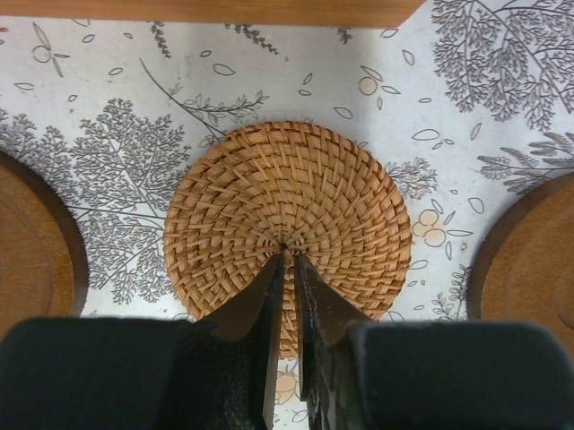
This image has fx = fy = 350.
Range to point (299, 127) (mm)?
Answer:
141
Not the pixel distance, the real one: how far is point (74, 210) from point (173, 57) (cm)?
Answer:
7.8
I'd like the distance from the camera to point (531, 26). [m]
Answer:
0.137
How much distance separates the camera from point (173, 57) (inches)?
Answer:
5.5
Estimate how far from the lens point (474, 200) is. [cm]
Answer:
15.2
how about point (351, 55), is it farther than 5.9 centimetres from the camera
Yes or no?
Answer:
Yes.
